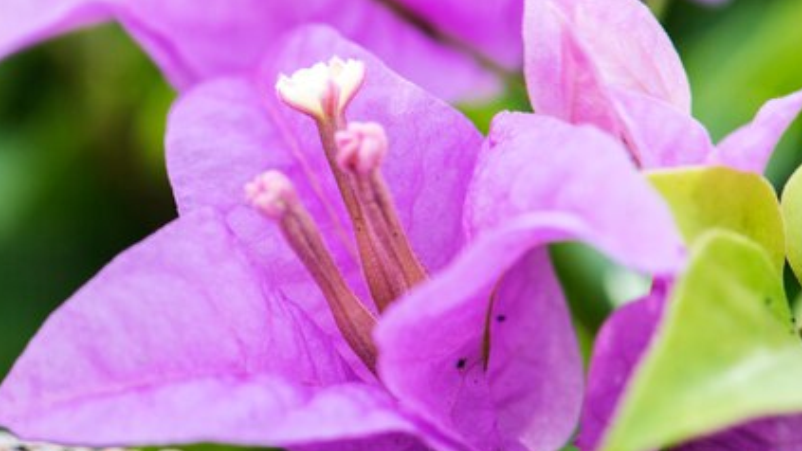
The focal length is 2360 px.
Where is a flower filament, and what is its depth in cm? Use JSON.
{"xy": [357, 199], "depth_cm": 17.1}
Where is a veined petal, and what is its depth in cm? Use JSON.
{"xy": [186, 359], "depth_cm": 16.6}
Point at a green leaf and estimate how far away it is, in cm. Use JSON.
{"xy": [725, 205], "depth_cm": 16.2}
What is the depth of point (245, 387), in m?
0.16
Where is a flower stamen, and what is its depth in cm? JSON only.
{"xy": [315, 258], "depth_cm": 16.9}
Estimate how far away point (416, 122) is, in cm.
17.9
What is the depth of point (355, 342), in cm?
17.2
